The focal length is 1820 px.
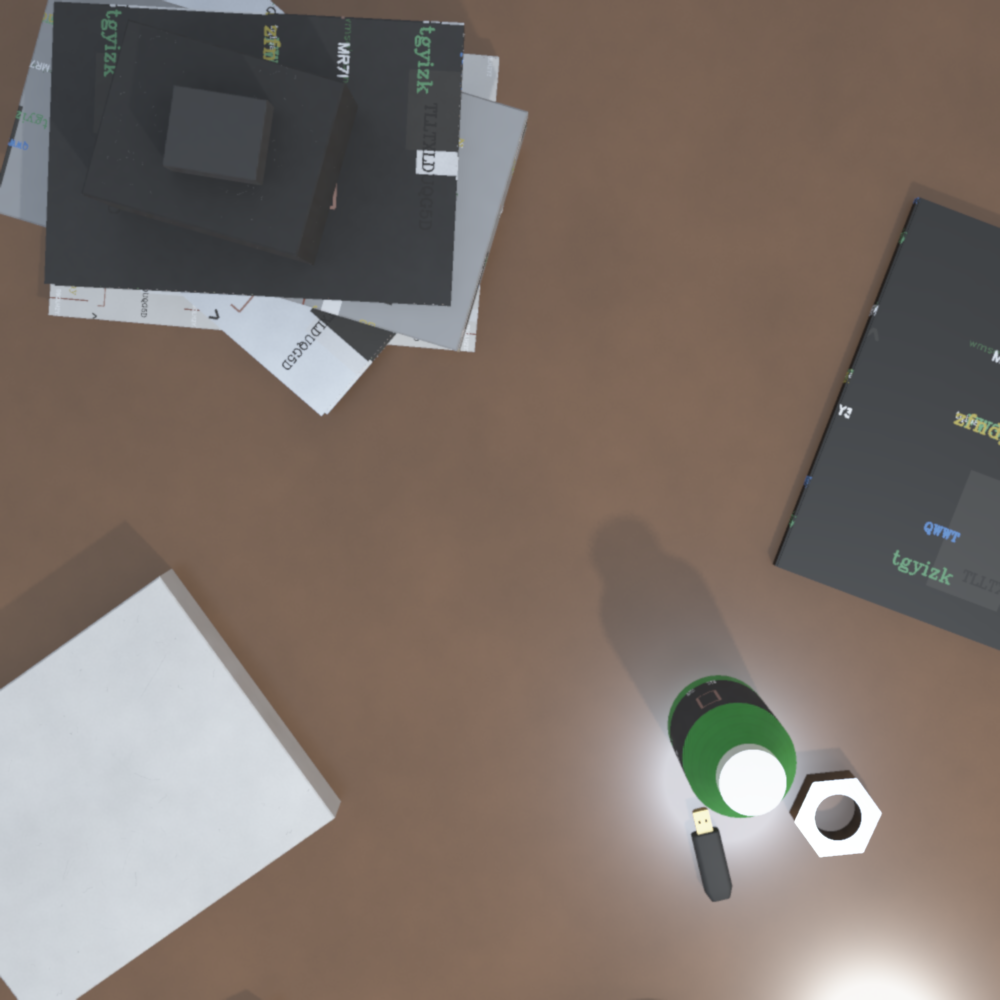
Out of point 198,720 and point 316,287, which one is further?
point 198,720

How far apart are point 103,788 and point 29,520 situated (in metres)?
0.144

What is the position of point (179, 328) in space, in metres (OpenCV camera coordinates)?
(-0.164, -0.088, 0.934)

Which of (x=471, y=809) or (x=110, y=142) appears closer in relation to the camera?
(x=110, y=142)

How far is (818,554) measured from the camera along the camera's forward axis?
0.933m

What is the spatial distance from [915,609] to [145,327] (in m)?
0.420

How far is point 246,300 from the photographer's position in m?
0.891

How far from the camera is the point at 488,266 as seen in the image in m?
0.932

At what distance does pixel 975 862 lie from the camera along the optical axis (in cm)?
95.5

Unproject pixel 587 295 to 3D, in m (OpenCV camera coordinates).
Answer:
(0.045, -0.105, 0.933)

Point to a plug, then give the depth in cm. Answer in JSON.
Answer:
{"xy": [711, 857], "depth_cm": 94.3}

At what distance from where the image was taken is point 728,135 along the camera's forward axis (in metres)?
0.927

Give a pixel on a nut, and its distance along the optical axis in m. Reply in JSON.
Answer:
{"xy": [844, 836], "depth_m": 0.939}

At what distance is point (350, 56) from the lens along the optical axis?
80.3 centimetres

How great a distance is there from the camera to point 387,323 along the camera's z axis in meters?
0.831

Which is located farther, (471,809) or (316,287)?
(471,809)

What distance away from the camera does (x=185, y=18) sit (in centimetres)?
80.2

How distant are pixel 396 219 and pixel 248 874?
1.121 feet

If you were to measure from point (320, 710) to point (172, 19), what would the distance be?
1.170 feet
